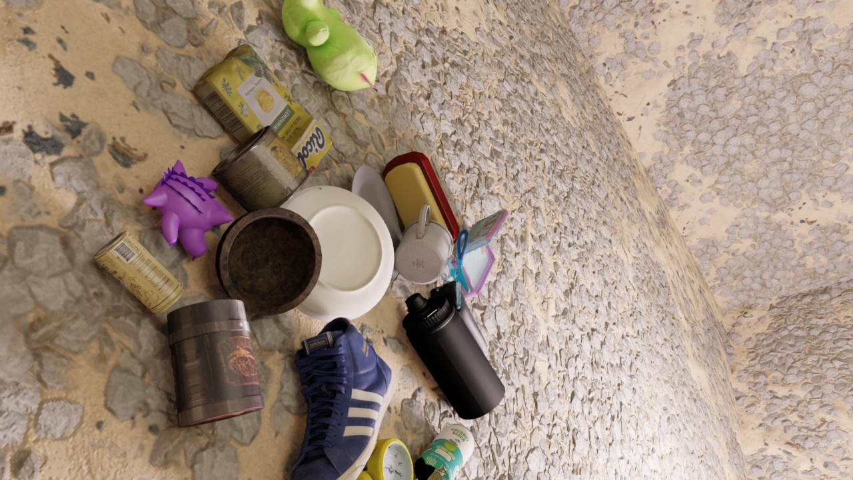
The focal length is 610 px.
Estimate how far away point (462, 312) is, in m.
1.010
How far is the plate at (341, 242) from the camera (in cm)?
79.2
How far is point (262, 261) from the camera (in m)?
0.676
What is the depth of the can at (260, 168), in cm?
73.2
